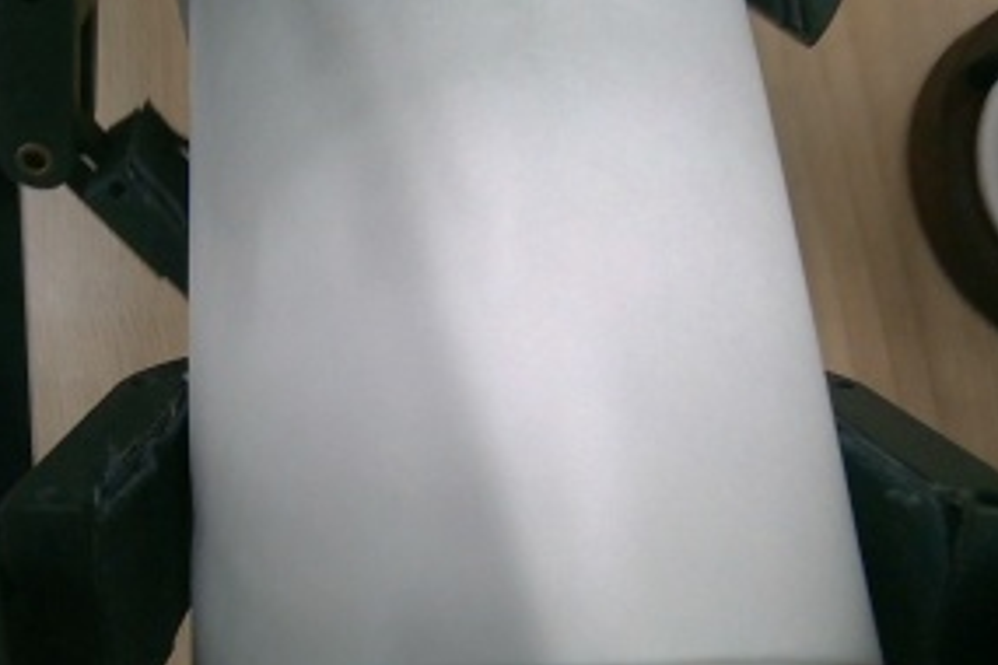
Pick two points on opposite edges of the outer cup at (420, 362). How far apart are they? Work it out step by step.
True size ≈ 6.0 cm
Opposite edges: (194, 369), (817, 352)
Apparent size = √((817 - 194)² + (369 - 352)²) = 623 px
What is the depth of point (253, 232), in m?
0.07
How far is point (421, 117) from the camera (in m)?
0.07
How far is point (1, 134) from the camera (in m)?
0.10
